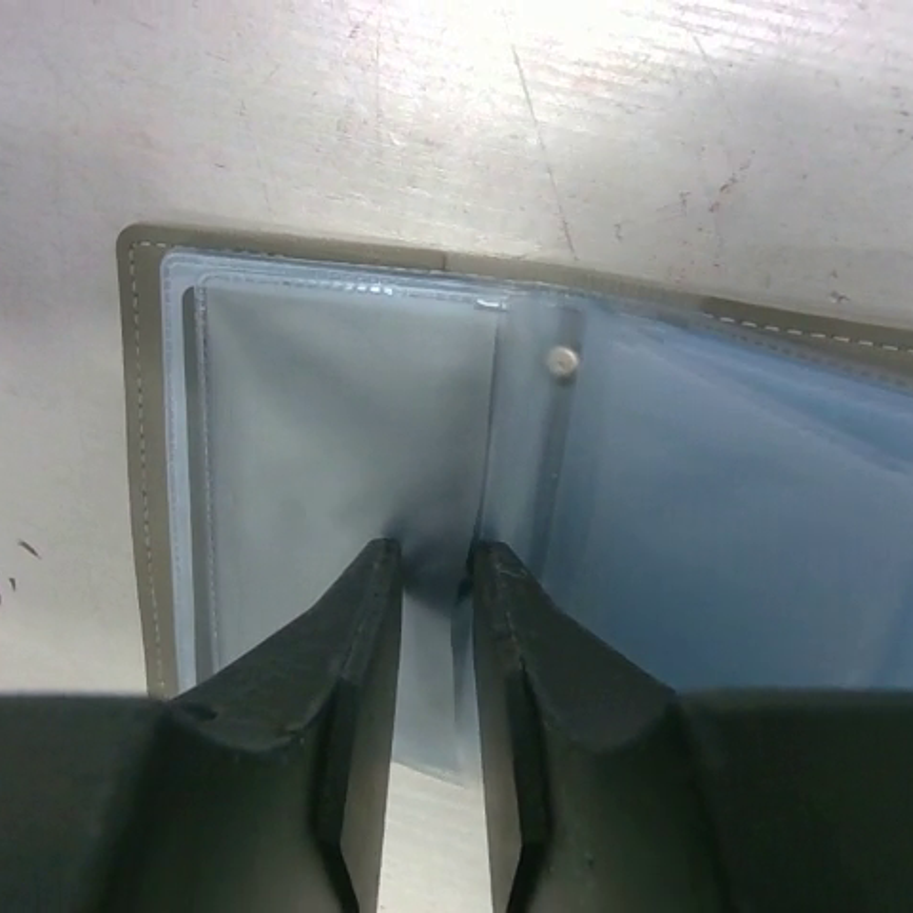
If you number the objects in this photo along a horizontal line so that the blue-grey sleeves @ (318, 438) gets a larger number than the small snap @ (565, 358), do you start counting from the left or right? right
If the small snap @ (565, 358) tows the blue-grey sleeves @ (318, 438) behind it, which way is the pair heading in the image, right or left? right
